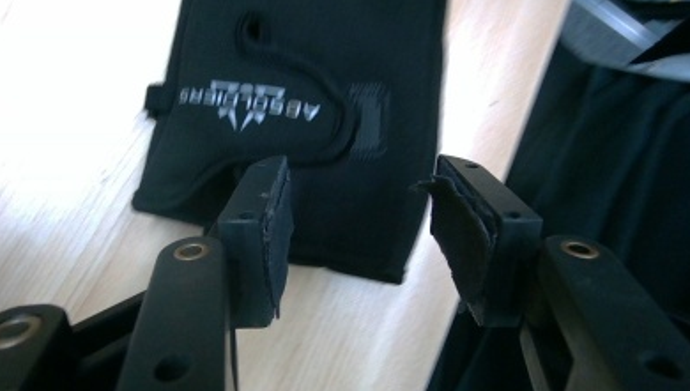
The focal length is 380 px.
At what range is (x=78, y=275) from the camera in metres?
0.134

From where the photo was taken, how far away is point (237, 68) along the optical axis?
0.466 feet

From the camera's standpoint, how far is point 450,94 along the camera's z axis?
181 millimetres

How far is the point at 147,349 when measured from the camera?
51 mm

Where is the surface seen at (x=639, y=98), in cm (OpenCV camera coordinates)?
(19.4, -6.4, 25.5)

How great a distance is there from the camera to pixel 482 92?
18.5 cm

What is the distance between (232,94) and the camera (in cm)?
14.0

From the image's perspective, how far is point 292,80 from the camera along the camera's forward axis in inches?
5.74

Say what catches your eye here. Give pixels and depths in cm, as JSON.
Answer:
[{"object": "grey logo", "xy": [252, 103], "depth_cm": 14.0}]

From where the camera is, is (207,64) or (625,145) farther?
(625,145)

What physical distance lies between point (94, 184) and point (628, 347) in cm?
15.9

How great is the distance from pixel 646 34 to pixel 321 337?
4.454ft

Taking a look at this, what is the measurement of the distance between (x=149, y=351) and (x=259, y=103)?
106mm

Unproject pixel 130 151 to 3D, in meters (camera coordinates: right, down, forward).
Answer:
(-0.082, -0.017, 0.143)

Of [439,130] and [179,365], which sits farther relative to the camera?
[439,130]

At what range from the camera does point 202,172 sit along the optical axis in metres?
0.133

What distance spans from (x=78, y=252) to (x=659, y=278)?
0.262 m

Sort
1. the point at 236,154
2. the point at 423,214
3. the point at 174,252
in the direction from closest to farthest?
the point at 174,252 < the point at 236,154 < the point at 423,214
